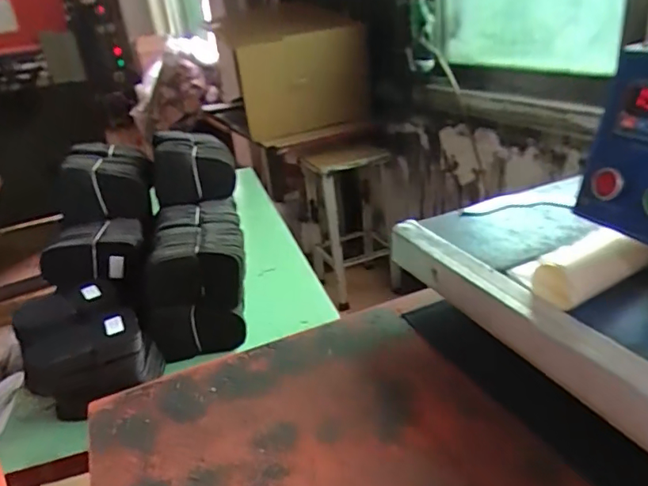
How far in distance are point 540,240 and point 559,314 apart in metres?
0.175

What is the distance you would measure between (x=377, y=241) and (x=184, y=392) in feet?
5.546

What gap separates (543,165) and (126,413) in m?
1.341

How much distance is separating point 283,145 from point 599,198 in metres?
1.609

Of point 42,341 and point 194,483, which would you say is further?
point 42,341

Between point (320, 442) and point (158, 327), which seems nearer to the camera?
point (320, 442)

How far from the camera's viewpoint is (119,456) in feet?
1.835

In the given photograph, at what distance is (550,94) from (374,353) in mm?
1211

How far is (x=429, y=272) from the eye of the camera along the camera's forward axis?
65.6cm

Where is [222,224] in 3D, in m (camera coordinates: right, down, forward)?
(-0.169, -0.031, 0.855)

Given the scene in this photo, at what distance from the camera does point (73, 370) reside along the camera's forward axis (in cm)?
68.1

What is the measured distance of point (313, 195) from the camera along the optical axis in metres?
2.226

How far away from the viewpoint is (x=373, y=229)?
225.6 centimetres

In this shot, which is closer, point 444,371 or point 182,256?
point 444,371

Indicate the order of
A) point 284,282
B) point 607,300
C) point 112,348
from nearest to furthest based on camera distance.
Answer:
point 607,300
point 112,348
point 284,282

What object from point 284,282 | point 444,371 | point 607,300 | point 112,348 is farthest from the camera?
point 284,282

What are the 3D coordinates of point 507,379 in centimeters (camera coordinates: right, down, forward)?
(21.6, 16.1, 60.1)

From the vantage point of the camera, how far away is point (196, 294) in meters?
0.784

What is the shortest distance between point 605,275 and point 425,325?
10.20 inches

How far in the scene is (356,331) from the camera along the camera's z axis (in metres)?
0.708

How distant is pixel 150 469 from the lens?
535 mm

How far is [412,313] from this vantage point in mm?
733

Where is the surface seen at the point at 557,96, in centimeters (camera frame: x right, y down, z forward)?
(68.9, -43.4, 150.8)
